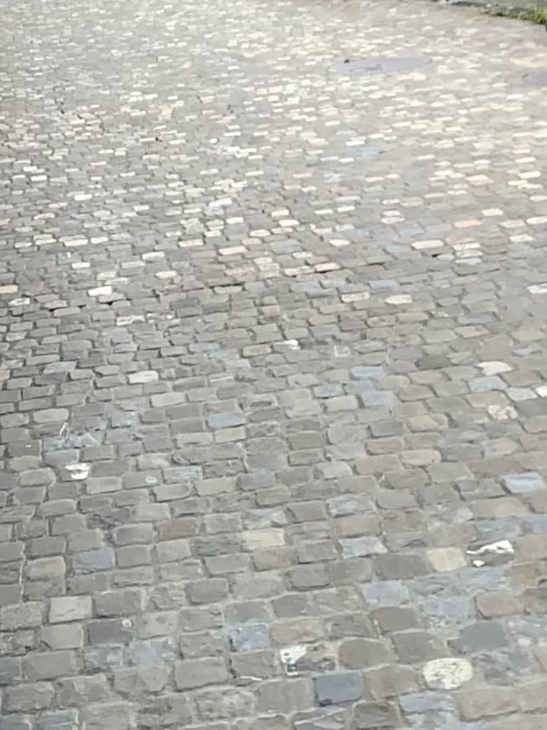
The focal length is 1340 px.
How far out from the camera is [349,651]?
2596mm

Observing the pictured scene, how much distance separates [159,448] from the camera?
140 inches

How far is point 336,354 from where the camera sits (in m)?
4.06

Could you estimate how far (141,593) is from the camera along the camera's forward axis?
2.87 metres

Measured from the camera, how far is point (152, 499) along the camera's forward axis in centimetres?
330

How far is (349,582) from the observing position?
2848 millimetres

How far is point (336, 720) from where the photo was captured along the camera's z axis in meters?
2.39

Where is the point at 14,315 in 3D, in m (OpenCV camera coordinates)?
(-0.91, -0.17, 4.66)

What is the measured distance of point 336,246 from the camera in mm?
4951

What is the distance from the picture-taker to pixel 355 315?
4.33 metres
